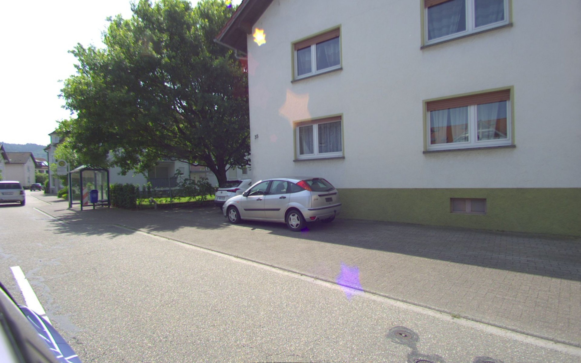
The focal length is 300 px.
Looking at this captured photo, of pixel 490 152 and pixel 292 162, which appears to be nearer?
pixel 490 152

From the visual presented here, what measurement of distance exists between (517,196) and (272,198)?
5952 mm

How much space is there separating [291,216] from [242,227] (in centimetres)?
201

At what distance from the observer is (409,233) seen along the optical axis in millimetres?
7310

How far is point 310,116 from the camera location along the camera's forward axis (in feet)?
34.0

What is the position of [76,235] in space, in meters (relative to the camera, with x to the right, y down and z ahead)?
(-6.24, 1.60, 9.01)

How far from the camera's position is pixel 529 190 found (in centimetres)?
684

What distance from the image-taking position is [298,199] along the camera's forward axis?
26.3ft

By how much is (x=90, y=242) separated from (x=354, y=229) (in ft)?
22.8

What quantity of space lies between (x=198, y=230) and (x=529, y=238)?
27.3 feet

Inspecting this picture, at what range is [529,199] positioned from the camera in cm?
685

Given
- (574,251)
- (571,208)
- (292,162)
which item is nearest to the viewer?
(574,251)

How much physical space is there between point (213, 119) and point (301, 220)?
9406 millimetres

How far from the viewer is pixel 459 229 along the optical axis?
7.64 metres

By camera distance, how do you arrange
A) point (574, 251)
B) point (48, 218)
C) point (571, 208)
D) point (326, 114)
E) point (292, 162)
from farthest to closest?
point (48, 218) > point (292, 162) > point (326, 114) > point (571, 208) > point (574, 251)

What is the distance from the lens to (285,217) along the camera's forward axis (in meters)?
8.34

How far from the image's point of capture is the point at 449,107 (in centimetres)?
788

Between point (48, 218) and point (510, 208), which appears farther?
point (48, 218)

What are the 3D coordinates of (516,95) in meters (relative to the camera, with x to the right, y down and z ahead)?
(5.28, -1.89, 6.92)

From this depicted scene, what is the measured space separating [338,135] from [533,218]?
18.4ft

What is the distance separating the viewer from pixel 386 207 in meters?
8.82

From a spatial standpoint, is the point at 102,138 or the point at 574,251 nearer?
the point at 574,251

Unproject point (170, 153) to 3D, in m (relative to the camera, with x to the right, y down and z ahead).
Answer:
(-7.21, -1.66, 18.81)
